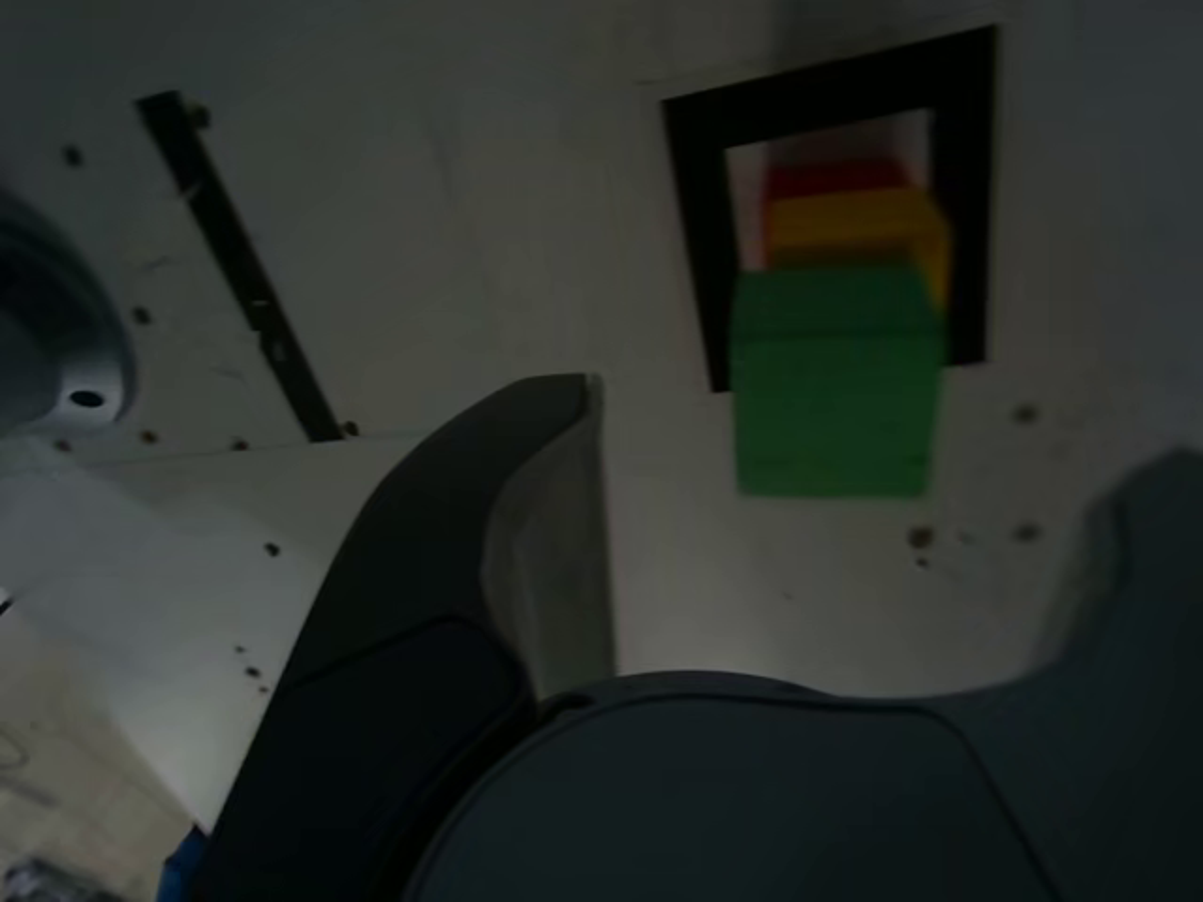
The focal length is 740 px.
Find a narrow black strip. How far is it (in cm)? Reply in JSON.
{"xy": [164, 113], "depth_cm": 27.0}
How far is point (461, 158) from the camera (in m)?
0.26
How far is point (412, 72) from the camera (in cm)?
24.4
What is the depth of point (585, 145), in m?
0.25
